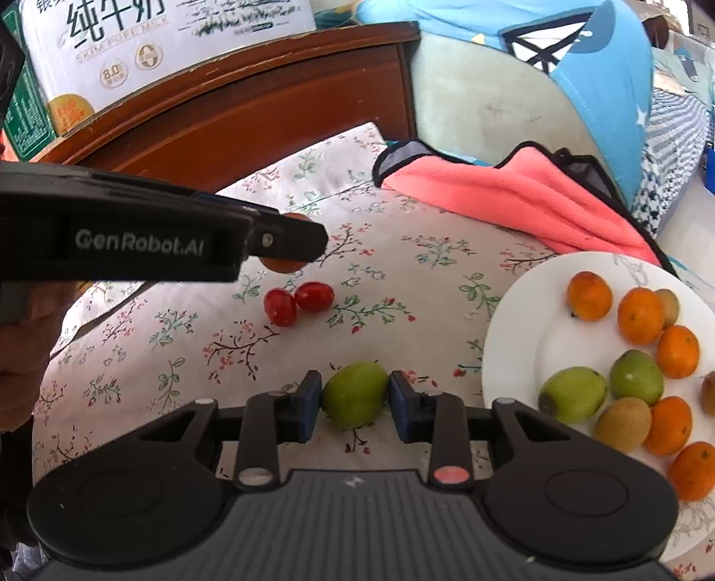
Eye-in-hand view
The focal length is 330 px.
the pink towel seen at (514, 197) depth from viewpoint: 9.7 inches
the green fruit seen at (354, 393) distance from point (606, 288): 6.1 inches
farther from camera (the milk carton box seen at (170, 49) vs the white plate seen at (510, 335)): the milk carton box
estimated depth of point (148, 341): 9.2 inches
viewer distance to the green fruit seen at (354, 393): 5.2 inches
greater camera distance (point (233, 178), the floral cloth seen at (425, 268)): point (233, 178)
